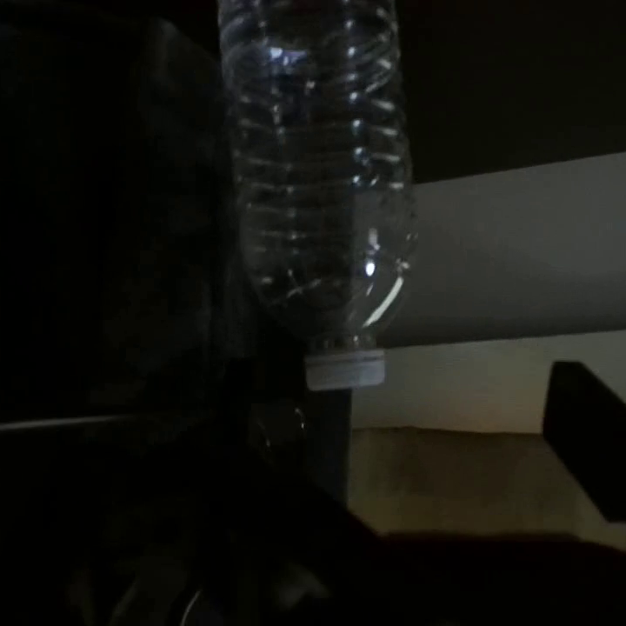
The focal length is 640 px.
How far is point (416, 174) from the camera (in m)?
0.619
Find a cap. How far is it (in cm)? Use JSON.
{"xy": [345, 369], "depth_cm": 20.9}
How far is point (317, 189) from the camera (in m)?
0.205
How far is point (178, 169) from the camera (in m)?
0.292
